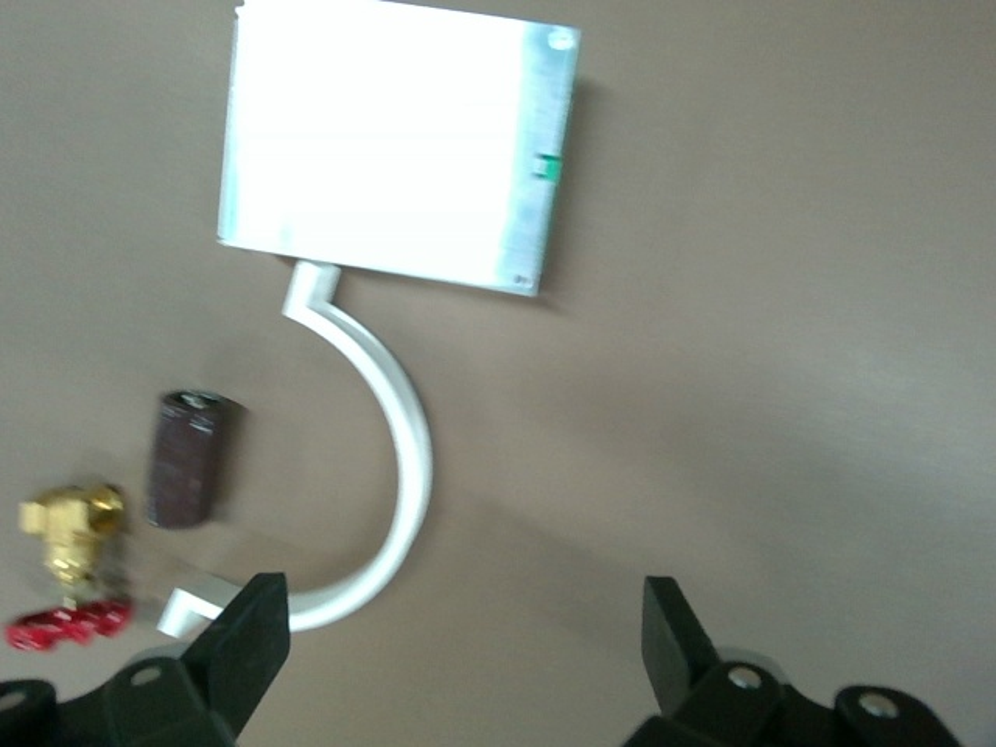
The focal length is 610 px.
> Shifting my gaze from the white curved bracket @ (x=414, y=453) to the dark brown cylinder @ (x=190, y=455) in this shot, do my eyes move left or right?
left
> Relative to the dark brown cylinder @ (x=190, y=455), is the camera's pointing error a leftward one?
no
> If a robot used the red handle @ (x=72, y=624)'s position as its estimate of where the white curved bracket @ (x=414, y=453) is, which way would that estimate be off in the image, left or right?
left
